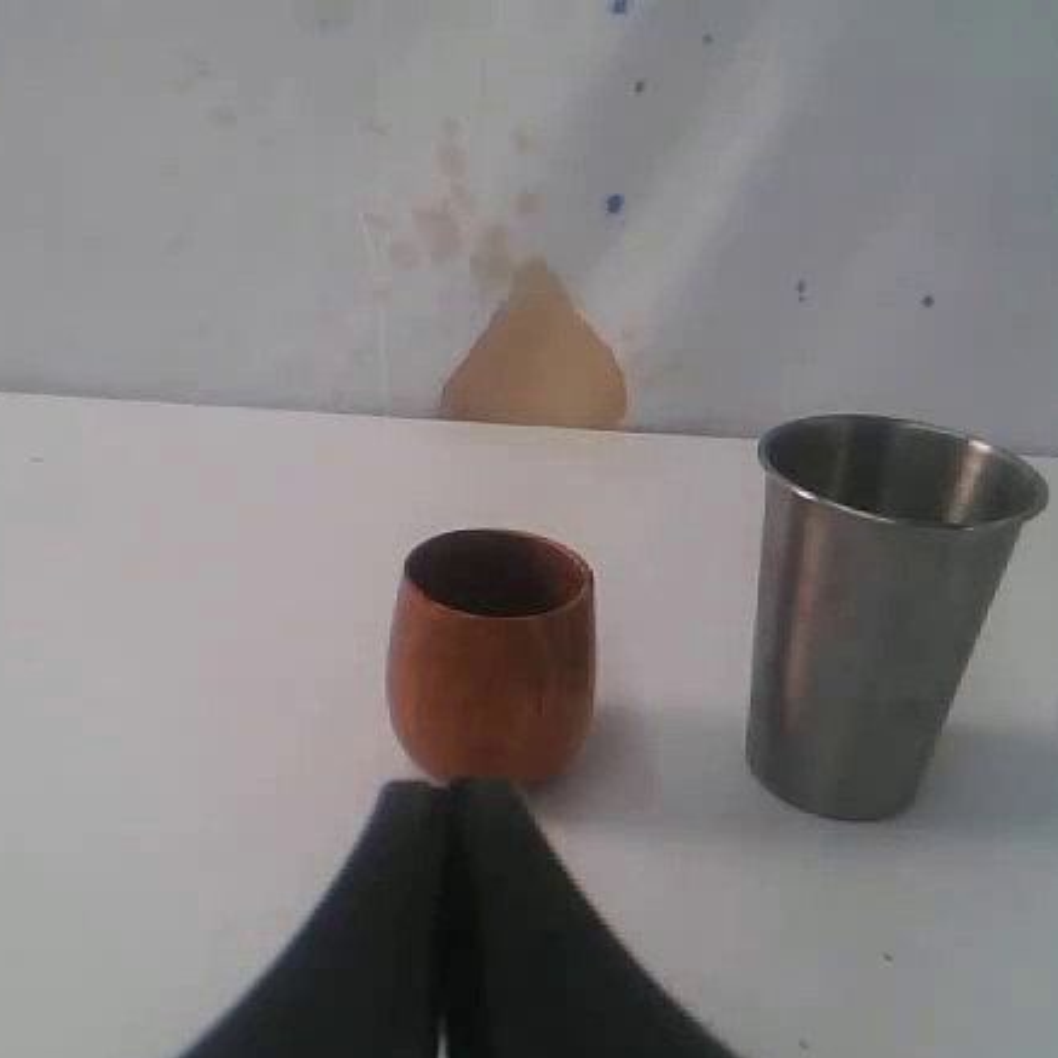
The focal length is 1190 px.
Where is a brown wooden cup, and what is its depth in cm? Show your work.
Location: (492, 647)
Edges: (391, 657), (594, 657)
Span in the image = 594 - 391 = 203 px
Physical span ≈ 6.8 cm
Distance = focal length × physical span / span in the image = 1190 × 6.8 / 203 = 39.9 cm
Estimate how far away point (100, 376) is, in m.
0.72
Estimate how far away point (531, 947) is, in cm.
8.3
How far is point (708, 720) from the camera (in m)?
0.45
